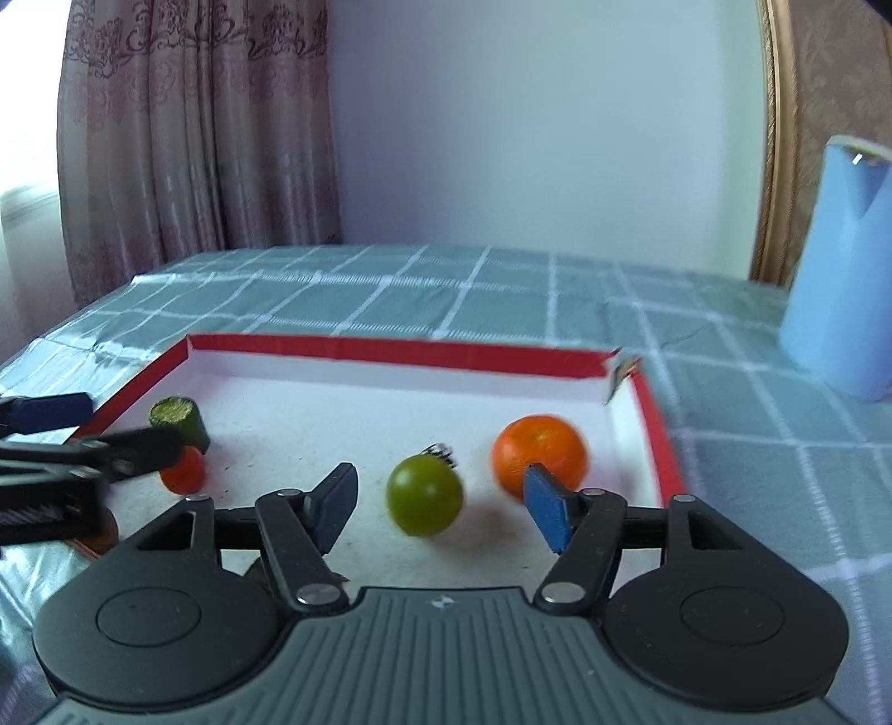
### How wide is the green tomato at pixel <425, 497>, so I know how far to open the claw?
Around 33mm

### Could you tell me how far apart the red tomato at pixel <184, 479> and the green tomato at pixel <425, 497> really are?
Around 127mm

